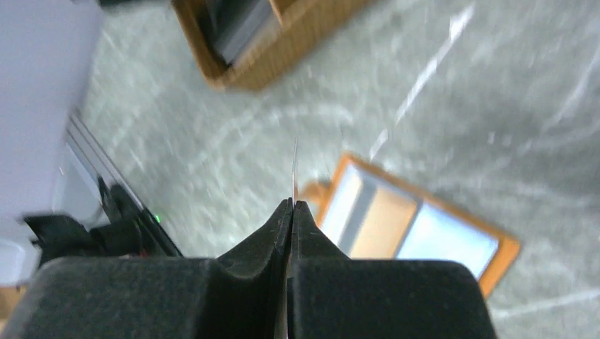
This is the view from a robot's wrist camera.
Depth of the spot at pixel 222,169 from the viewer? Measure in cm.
39.1 centimetres
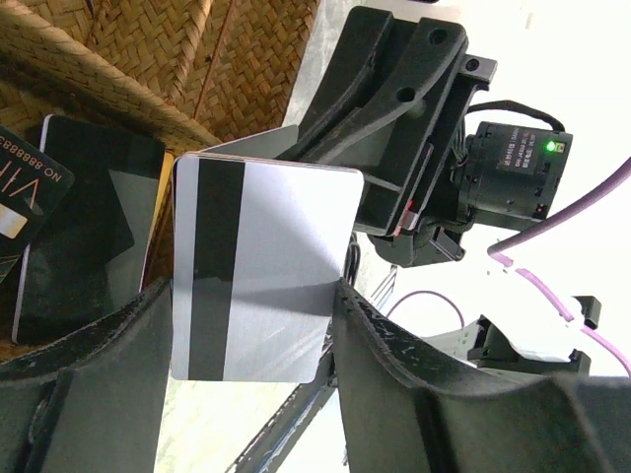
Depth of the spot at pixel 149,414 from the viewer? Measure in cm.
10.4 centimetres
